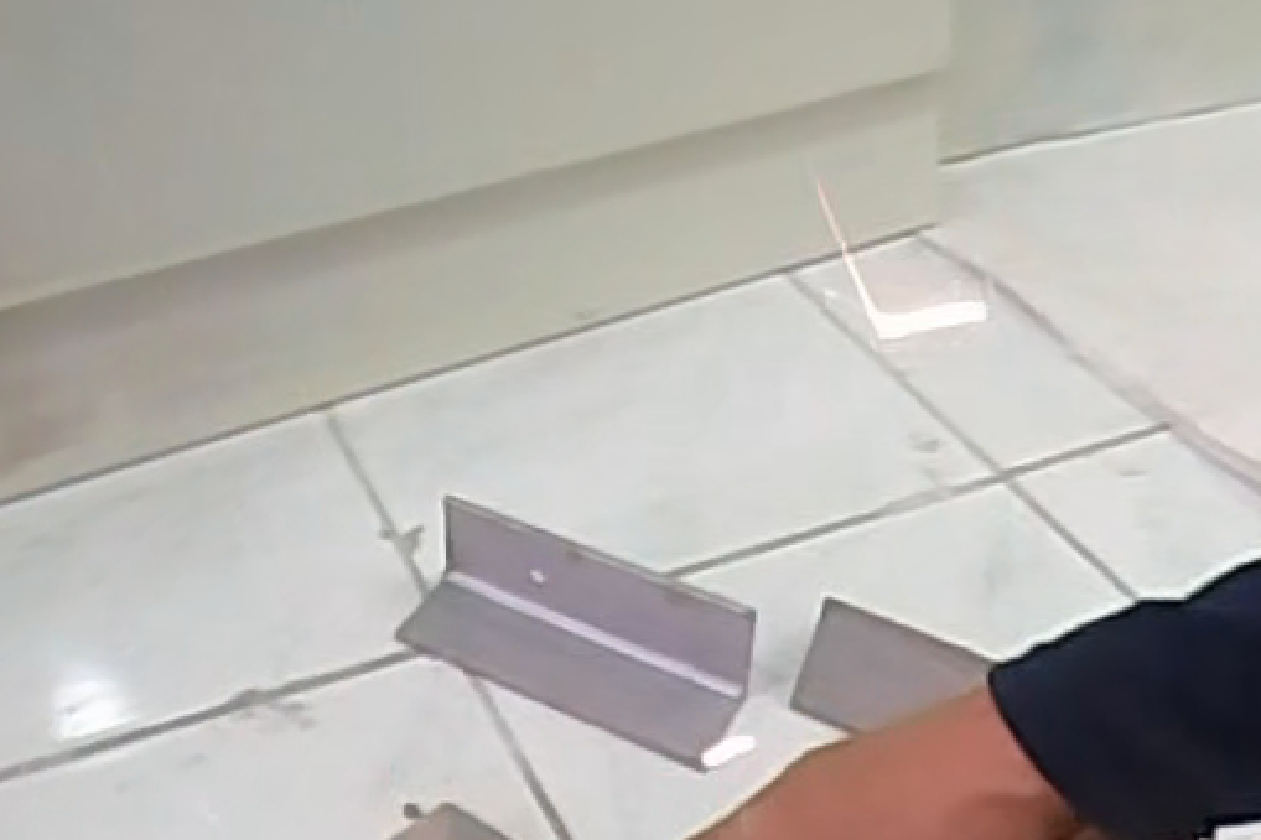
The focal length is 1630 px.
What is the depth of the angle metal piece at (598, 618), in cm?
71.5
